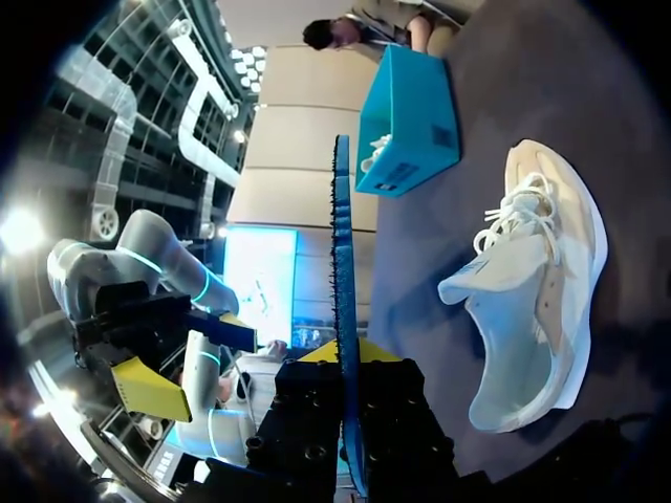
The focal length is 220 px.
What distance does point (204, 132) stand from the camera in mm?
4452

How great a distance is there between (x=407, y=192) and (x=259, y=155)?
2.008m

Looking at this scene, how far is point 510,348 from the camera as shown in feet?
0.515

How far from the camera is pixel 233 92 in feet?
15.163

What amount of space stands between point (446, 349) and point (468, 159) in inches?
13.91

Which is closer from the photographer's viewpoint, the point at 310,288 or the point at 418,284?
the point at 418,284

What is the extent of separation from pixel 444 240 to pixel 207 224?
21.951 feet

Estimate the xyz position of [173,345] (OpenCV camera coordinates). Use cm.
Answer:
(-521.8, 258.3, 457.4)

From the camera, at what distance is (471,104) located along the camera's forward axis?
0.953 feet

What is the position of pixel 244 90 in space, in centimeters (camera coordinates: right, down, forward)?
(-318.1, -503.9, 466.1)

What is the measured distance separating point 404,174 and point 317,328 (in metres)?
1.977

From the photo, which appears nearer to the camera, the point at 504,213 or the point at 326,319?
the point at 504,213

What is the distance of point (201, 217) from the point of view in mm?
5299

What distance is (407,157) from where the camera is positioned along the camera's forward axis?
386 millimetres

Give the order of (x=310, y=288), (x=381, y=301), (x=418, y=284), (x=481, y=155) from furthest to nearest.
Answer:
1. (x=310, y=288)
2. (x=381, y=301)
3. (x=418, y=284)
4. (x=481, y=155)

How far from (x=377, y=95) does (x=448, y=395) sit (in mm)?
785

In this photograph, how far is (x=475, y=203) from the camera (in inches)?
12.48

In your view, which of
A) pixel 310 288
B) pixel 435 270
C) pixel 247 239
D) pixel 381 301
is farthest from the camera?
pixel 310 288

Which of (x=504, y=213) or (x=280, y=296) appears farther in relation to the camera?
(x=280, y=296)

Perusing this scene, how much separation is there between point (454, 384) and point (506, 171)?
349 mm

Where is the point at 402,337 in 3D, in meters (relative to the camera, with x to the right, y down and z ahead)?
(0.145, 0.225, 0.580)

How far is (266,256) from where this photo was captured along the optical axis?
1.781 m

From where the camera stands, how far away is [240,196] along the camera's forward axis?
6.248ft
